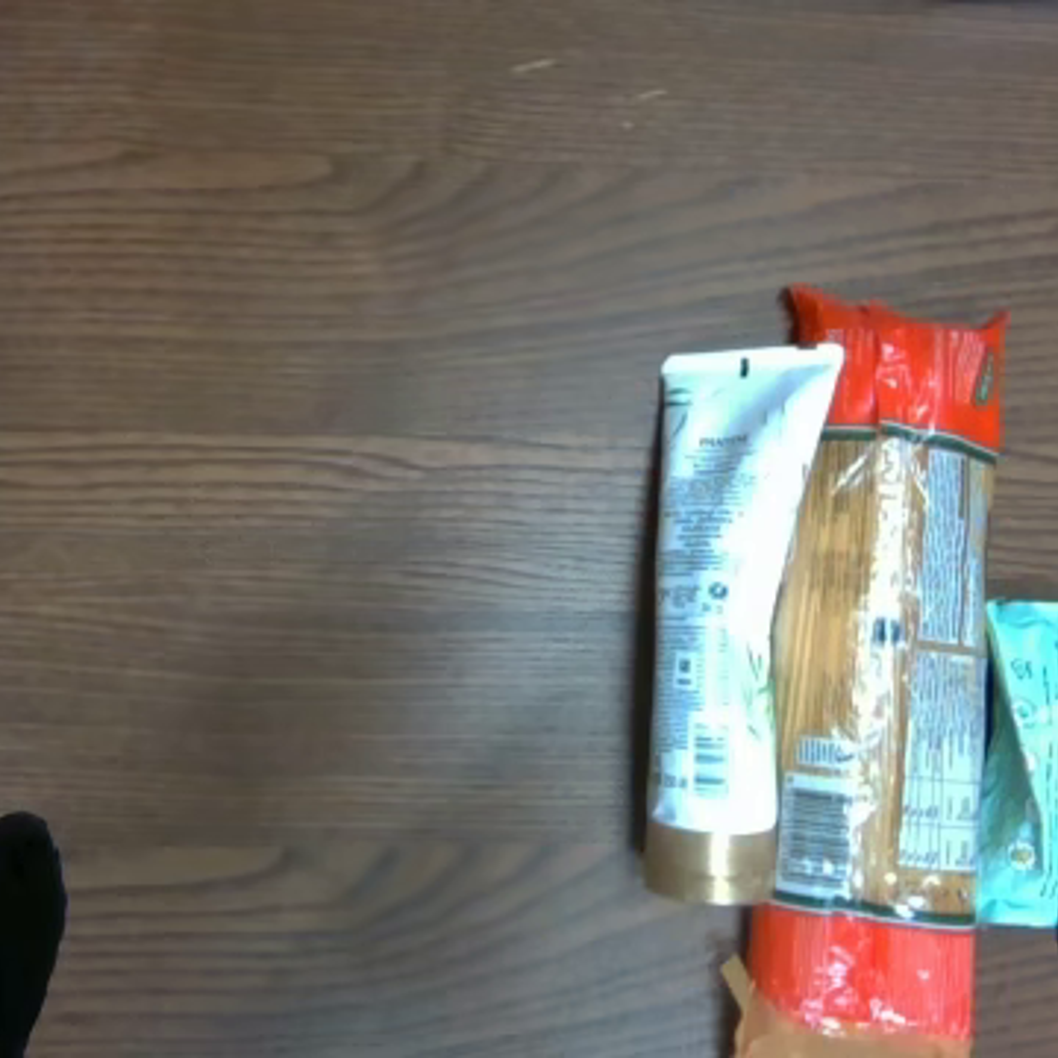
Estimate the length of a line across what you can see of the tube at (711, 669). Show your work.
Real span ≈ 20.8 cm
Opposite edges: (681, 896), (753, 352)
Span in the image = √((753 − 681)² + (896 − 352)²) = 549 px
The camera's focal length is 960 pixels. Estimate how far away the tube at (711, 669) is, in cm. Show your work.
Distance = focal length × real span ÷ span in the image = 960 × 20.8 ÷ 549 = 36.4 cm
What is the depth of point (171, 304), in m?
0.390
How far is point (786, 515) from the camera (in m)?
0.357
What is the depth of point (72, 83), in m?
0.397
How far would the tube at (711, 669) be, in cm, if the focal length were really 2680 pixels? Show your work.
Distance = focal length × real span ÷ span in the image = 2680 × 20.8 ÷ 549 = 101.5 cm
